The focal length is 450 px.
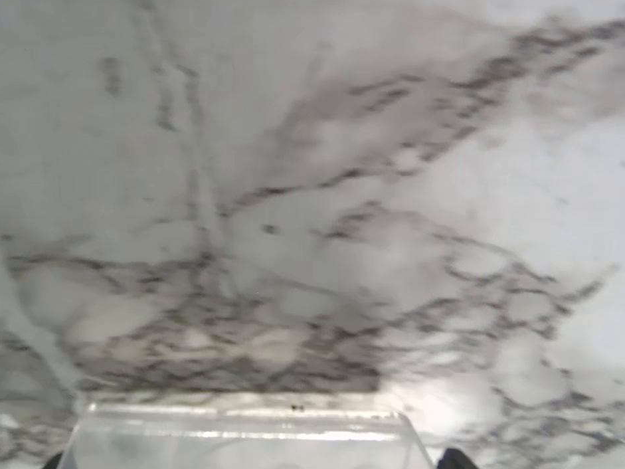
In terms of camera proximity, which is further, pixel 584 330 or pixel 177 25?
pixel 584 330

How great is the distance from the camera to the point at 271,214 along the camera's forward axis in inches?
3.82

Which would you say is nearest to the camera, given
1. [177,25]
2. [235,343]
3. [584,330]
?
[177,25]

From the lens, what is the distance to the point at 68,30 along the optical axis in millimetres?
78

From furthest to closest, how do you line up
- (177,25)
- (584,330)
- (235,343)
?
(584,330), (235,343), (177,25)

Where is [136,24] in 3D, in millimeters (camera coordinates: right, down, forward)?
(-34, -38, 80)

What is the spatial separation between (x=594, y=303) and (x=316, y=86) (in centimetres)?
8.7

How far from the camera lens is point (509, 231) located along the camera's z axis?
0.11 m

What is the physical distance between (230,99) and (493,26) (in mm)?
55

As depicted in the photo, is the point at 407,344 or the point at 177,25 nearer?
the point at 177,25

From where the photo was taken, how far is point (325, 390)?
0.11 meters

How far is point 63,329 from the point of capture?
0.306 ft

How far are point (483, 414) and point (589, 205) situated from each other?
5.5cm

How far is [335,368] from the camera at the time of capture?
0.366ft

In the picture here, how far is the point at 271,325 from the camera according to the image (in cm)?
10.5

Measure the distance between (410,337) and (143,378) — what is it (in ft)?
0.21

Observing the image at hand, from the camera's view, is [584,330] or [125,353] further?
[584,330]

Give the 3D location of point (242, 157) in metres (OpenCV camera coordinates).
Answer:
(-0.015, -0.015, 0.092)

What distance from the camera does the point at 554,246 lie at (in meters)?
0.12

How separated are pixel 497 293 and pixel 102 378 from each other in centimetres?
9.6

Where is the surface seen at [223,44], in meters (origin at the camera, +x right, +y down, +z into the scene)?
(-0.018, -0.035, 0.085)

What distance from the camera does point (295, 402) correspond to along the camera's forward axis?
0.367ft

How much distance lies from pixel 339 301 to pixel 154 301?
4.3 cm
